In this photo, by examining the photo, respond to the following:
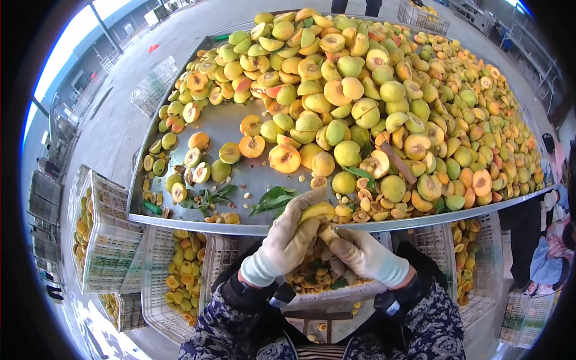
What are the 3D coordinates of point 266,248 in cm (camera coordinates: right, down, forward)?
(-4.9, 9.0, 23.5)

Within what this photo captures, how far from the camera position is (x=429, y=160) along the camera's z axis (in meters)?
0.366

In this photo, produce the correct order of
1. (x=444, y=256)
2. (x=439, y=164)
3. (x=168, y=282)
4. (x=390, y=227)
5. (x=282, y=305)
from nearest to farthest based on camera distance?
(x=282, y=305), (x=390, y=227), (x=439, y=164), (x=444, y=256), (x=168, y=282)

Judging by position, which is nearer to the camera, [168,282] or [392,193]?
[392,193]

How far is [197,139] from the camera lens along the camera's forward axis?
1.524 feet

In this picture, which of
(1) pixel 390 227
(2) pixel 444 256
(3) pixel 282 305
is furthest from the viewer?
(2) pixel 444 256

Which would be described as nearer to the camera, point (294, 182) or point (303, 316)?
point (294, 182)

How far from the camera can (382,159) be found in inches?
15.03

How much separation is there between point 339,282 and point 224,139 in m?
0.590

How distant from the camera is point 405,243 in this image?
548 millimetres

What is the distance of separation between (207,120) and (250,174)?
28.7 centimetres

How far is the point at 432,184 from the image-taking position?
14.04 inches

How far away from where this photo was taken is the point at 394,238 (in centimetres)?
68.5

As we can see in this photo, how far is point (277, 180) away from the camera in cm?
44.1

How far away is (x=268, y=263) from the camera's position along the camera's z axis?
0.228 meters

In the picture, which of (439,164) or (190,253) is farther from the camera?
(190,253)

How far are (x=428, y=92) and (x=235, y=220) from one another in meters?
0.645

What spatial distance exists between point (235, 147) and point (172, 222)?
0.264 meters

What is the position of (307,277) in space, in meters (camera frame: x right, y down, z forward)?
(0.015, 0.328, 0.574)

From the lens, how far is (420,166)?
0.371 metres

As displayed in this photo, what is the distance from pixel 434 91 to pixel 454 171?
249 mm

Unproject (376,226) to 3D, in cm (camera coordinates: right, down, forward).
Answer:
(14.6, 8.8, 33.8)

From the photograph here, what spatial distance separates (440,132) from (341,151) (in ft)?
0.913
